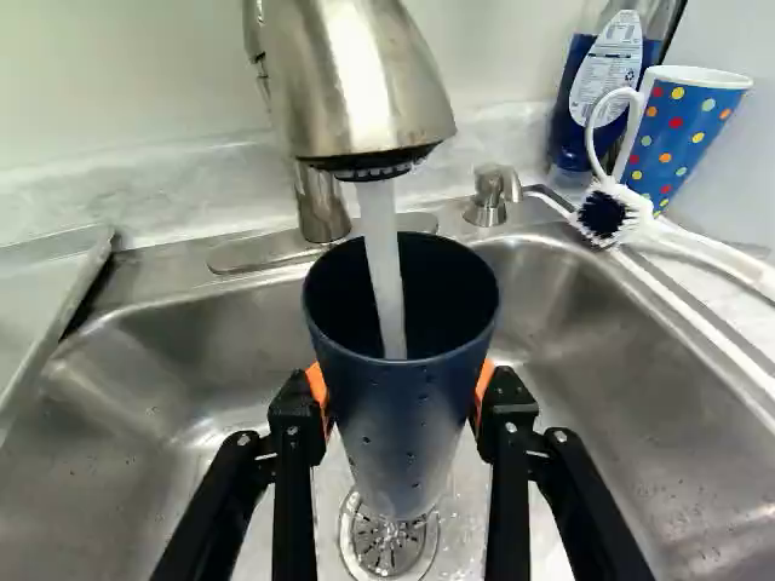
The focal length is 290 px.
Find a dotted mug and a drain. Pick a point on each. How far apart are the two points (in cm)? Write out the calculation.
Dotted mug: at (682, 108), depth ≈ 25.1 cm
Drain: at (380, 547), depth ≈ 31.3 cm
Gap in the image plane ≈ 52.3 cm
Depth gap = 31.3 − 25.1 = 6.2 cm
Straight-line distance = √(gap in the image plane² + depth gap²) = √(52.3² + 6.2²) = 52.7 cm
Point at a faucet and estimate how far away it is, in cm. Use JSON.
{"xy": [351, 84], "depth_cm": 7.1}
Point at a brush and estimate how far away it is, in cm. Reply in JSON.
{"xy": [614, 217], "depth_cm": 28.1}
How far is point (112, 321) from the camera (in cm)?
27.3
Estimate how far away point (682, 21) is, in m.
0.291
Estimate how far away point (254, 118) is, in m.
0.320
